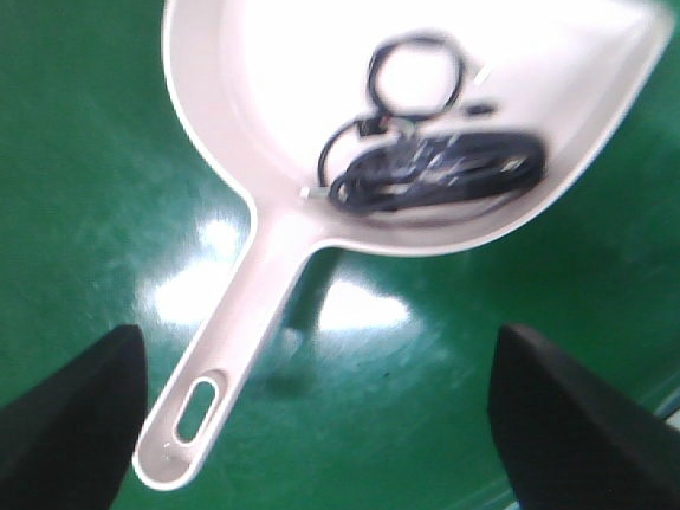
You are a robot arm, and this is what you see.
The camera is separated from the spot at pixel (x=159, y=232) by 13.8 inches.
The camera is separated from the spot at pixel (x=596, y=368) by 12.3 inches.
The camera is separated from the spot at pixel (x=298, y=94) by 13.0 inches.
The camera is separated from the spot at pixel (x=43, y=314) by 14.6 inches.
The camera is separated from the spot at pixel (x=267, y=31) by 13.0 inches.
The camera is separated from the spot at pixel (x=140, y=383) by 4.5 inches.
